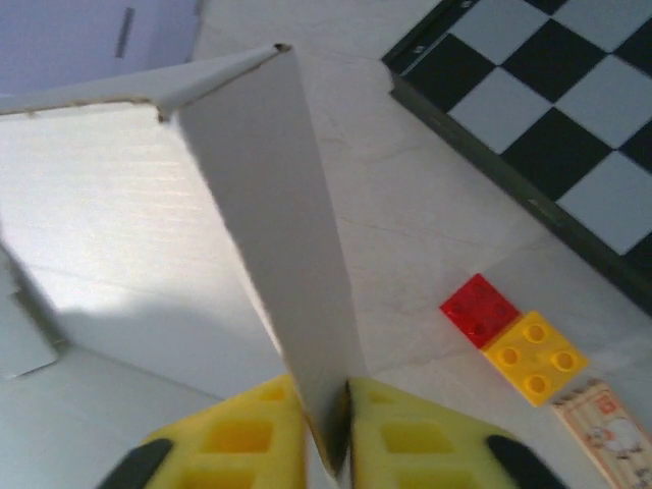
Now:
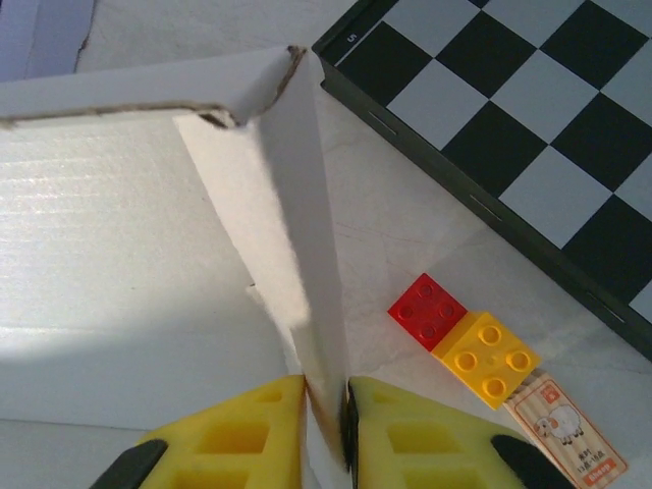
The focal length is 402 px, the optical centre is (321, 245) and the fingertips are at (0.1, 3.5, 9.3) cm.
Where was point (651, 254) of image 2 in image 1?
out of view
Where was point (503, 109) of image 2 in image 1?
[567, 115]
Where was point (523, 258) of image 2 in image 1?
[584, 265]
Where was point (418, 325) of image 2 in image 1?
[469, 322]
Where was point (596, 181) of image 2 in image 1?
out of view
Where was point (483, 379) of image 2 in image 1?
[525, 375]
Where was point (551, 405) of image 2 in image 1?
[606, 417]
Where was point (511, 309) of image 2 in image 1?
[570, 316]
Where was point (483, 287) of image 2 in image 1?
[540, 292]
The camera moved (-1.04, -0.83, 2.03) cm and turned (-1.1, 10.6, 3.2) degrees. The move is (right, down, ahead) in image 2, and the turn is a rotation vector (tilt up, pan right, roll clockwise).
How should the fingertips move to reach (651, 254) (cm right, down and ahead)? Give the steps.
Match in image 1: out of view, so can't triangulate
Depth ~ 19.4 cm
Right of the camera ~ 16.2 cm
Down from the camera ~ 0.4 cm
Offset = (right, down, depth) - fingertips = (16.2, 0.4, 19.4) - (0.1, 3.5, 9.3) = (16.1, -3.1, 10.1) cm
Would closing now pinch that exact spot? no
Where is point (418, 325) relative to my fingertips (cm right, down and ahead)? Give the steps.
Match in image 1: (469, 322)
Lens distortion: small
With the camera's turn undone = (469, 322) rotated by (1.1, -10.6, -3.2) degrees = (392, 305)
Parallax in x = 392 - 418 = -26 px
Pixels from centre = 392 - 321 = 71 px
Depth = (focal length * move right - pixels from centre * move ahead) / parallax = (402 * (-1.04) - 71 * 2.03) / (-26) = (-418.08 - 144.13) / (-26) = -562.21 / (-26) = 21.6 cm
Right of the camera = (x - centre x) * depth / focal length = (418 - 321) * 21.6 / 402 = 5.2 cm
Down from the camera = (y - centre y) * depth / focal length = (325 - 245) * 21.6 / 402 = 4.3 cm
Offset = (right, down, depth) - fingertips = (5.2, 4.3, 21.6) - (0.1, 3.5, 9.3) = (5.1, 0.8, 12.3) cm
Would closing now pinch that exact spot? no
